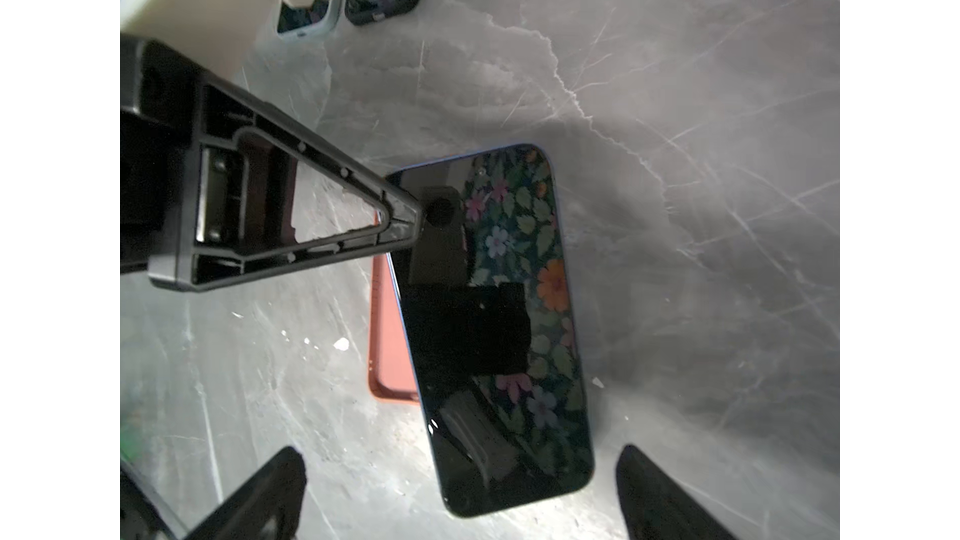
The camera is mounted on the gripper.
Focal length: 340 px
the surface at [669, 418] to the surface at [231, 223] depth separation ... 0.062 m.
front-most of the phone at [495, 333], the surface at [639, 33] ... The phone at [495, 333].
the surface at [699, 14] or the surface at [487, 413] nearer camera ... The surface at [487, 413].
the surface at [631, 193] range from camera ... 0.194 m.
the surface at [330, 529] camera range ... 0.228 m.
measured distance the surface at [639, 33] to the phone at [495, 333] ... 0.186 m.
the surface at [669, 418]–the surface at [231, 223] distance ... 0.204 m.
